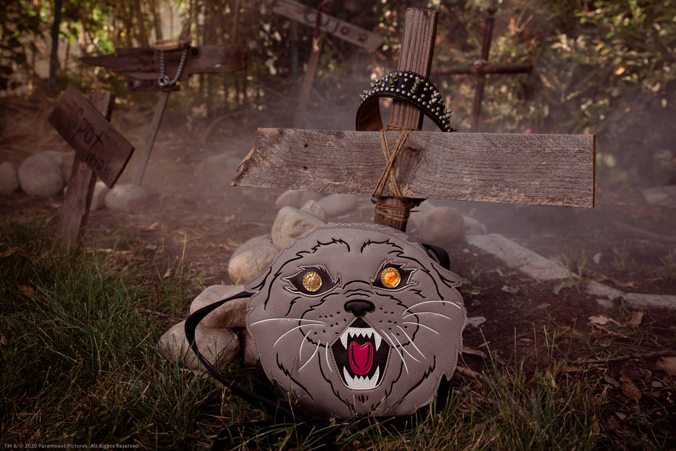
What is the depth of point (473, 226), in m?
3.586
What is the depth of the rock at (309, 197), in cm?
384.6
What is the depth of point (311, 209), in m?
2.836
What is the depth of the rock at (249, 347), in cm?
161.2
